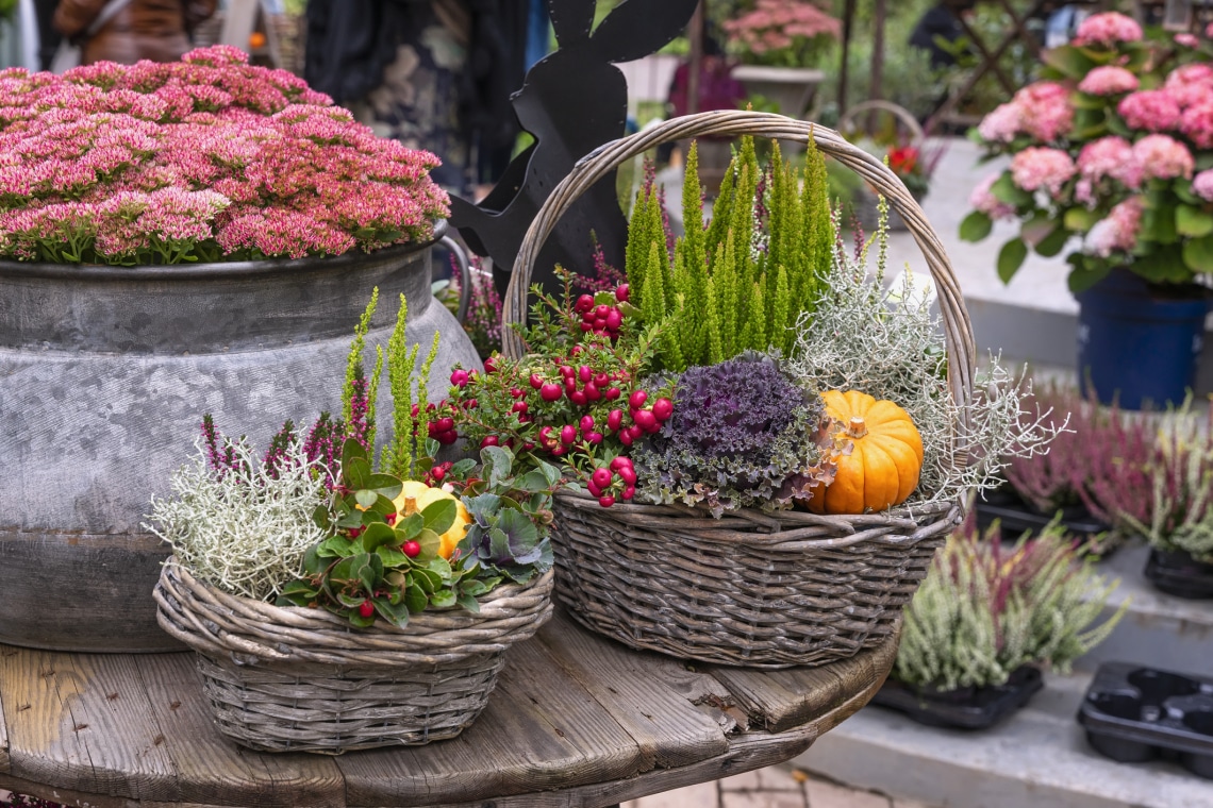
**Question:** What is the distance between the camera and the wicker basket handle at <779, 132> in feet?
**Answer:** 4.9 ft.

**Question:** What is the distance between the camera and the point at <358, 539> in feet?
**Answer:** 4.1 ft.

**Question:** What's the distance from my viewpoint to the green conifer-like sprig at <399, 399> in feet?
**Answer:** 4.2 ft.

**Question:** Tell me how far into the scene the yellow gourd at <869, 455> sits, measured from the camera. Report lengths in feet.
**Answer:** 4.6 ft.

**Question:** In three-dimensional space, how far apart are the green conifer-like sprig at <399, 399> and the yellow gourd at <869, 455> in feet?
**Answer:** 1.2 ft.

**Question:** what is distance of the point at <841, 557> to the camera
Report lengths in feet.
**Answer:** 4.6 ft.

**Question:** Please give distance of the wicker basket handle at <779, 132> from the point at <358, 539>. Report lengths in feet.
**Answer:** 1.7 ft.

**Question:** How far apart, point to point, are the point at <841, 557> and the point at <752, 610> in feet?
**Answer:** 0.3 ft.

